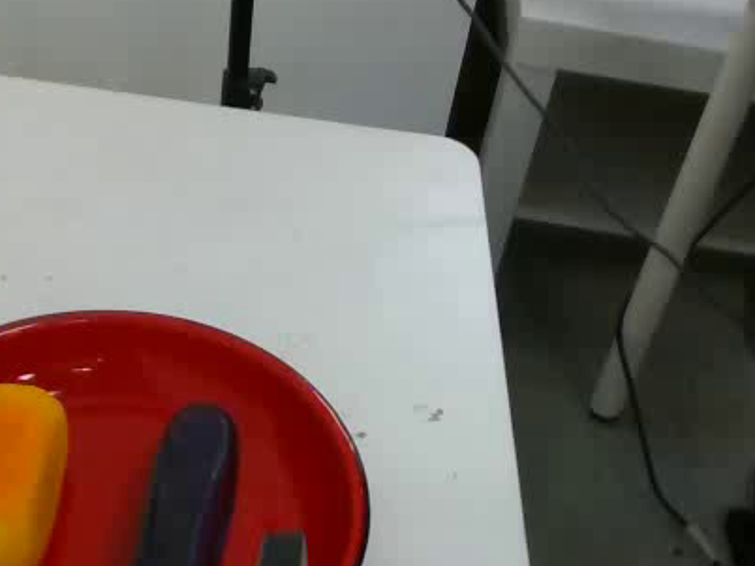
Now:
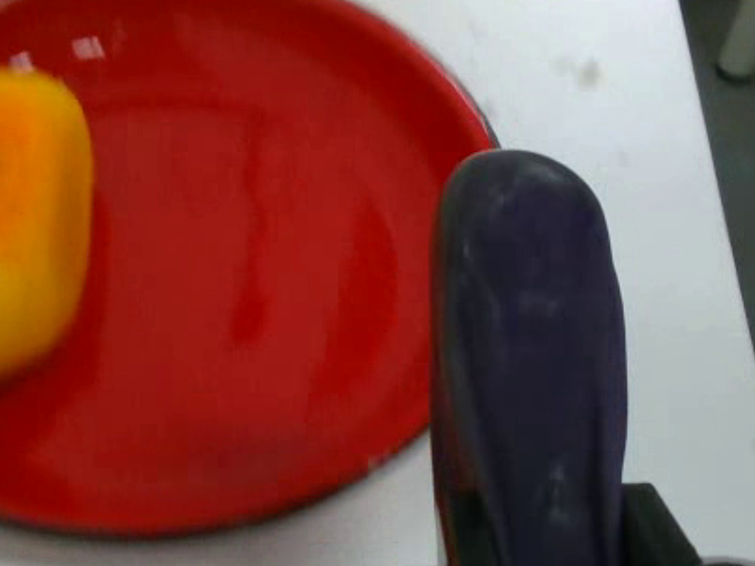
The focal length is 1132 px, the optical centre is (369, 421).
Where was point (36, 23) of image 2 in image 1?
[39, 349]
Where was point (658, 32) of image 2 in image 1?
[488, 391]
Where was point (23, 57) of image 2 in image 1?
[25, 373]
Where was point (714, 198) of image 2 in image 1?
[519, 511]
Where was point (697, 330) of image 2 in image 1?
out of view
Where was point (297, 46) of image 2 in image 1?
[226, 380]
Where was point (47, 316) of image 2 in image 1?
[22, 557]
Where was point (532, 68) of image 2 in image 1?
[396, 408]
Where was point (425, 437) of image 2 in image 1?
out of view
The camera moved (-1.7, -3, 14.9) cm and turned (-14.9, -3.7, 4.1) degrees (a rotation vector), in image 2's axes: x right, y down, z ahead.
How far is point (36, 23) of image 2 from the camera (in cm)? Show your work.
Match in image 1: (39, 349)
Lens distortion: small
With the camera's turn undone = (39, 349) rotated by (14.9, 3.7, -4.1) degrees = (88, 68)
Shift in x = 88 - 36 = 52 px
Pixels from centre = 88 - 369 = -281 px
Depth = (focal length * move right - pixels from centre * move ahead) / shift = (1132 * (-1.7) - (-281) * 14.9) / 52 = (-1924.4 - (-4186.9)) / 52 = 2262.5 / 52 = 43.5 cm
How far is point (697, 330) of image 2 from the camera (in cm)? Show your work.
Match in image 1: out of view, so can't triangulate
Depth: about 41.9 cm
